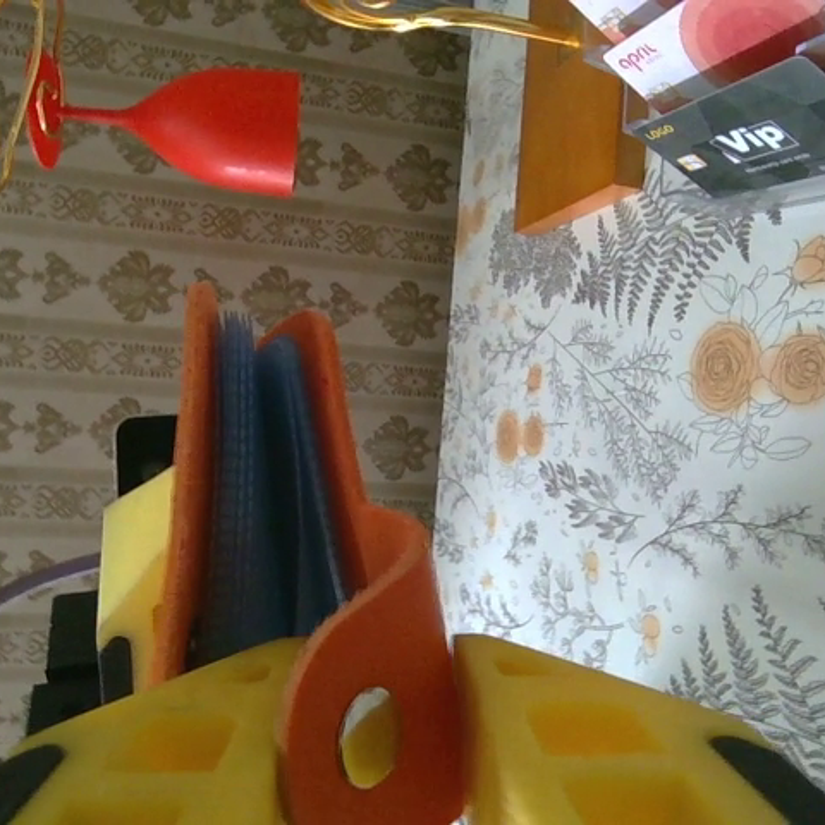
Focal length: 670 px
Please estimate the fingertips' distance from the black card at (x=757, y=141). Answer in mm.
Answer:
About 242 millimetres.
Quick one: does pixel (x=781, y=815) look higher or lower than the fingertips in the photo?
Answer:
Lower.
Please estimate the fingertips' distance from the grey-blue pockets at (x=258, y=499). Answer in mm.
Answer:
About 31 millimetres.
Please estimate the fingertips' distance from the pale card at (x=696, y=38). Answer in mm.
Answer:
About 239 millimetres.
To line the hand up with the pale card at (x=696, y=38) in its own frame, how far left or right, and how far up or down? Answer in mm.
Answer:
Right by 111 millimetres; up by 92 millimetres.
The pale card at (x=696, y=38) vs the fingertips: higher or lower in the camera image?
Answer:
Higher.
